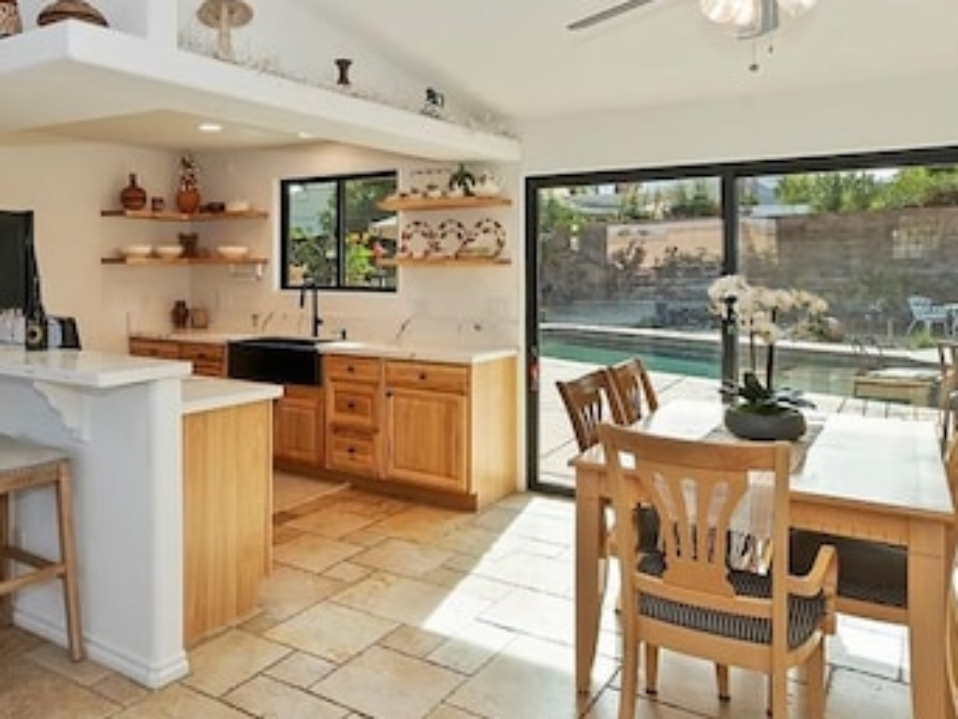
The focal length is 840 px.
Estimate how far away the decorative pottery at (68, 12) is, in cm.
272.5
